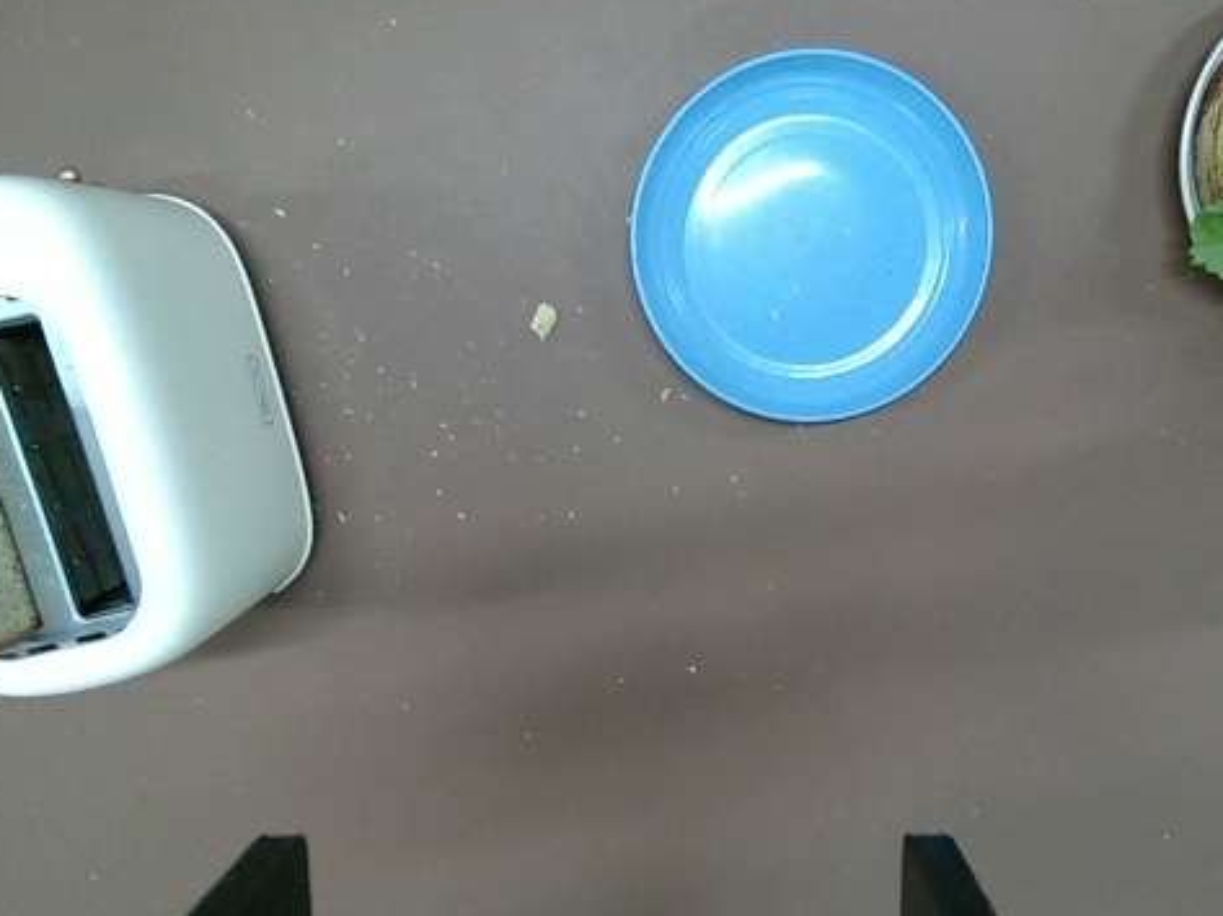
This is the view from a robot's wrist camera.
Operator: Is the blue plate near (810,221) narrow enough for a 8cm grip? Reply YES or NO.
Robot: NO
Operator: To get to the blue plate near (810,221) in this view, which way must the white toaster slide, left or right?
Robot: right
